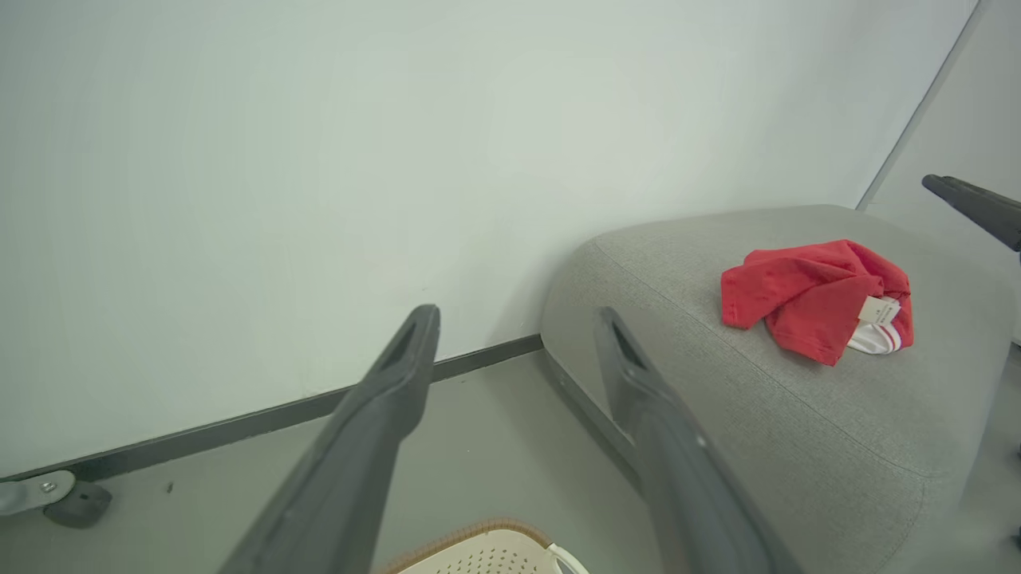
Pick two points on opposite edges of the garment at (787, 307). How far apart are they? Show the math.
True span: about 20.8 cm
Edge pixels: (722, 316), (909, 293)
Apparent span = sqrt((909 - 722)^2 + (316 - 293)^2) = 188 px
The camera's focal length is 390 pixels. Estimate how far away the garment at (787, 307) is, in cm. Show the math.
Depth = focal length * true span / apparent span = 390 * 20.8 / 188 = 43.1 cm
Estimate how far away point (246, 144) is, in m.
0.385
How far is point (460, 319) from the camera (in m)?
0.699
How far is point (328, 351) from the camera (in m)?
0.586
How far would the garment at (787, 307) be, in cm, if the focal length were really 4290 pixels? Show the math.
Depth = focal length * true span / apparent span = 4290 * 20.8 / 188 = 474.6 cm
